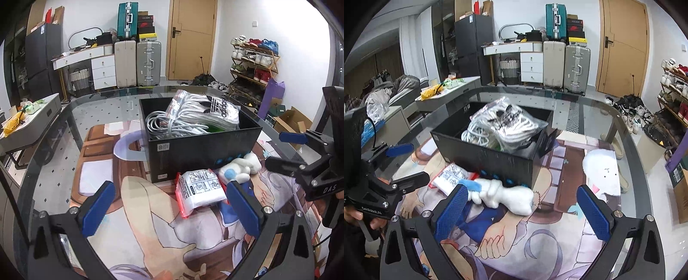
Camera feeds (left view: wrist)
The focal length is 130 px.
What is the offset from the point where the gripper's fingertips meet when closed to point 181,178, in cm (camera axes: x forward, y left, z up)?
(3.1, -1.3, -1.0)

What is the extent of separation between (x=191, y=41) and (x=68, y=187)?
2698 millimetres

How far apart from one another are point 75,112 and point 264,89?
6.140 ft

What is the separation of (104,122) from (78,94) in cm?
194.0

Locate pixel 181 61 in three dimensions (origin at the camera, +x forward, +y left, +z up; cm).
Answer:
(212.7, -18.3, 153.0)

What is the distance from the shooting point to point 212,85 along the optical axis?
1.94 m

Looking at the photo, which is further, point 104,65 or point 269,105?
point 104,65

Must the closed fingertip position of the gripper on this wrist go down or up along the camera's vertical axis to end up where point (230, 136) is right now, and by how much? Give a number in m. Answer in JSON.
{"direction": "up", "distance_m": 0.044}

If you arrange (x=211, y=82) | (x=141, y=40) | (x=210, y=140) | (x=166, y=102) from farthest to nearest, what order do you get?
(x=211, y=82) → (x=141, y=40) → (x=166, y=102) → (x=210, y=140)

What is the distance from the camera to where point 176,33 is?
1.73 meters

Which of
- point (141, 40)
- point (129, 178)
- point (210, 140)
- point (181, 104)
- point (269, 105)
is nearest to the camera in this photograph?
point (210, 140)

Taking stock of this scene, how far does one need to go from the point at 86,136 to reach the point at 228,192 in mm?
282

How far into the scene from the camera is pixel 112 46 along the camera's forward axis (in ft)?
4.35

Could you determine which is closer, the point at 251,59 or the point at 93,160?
the point at 93,160

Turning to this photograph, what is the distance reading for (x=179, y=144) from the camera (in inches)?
5.74

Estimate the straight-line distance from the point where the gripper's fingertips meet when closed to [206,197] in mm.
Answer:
49

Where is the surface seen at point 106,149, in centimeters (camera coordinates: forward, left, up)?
(22.0, 11.7, -1.1)

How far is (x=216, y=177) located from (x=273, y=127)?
1391 mm

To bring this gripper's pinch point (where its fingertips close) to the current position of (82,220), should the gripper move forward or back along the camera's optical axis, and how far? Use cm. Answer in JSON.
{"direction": "back", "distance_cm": 7.6}

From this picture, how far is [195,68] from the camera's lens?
89.70 inches

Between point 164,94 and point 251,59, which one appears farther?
point 251,59

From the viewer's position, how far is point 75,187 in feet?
0.50

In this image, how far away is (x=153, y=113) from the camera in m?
0.23

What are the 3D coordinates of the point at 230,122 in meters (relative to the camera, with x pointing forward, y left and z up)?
(0.186, -0.090, 0.031)

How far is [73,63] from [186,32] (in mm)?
1937

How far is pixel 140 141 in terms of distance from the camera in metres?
0.24

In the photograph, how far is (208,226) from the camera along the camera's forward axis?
132 mm
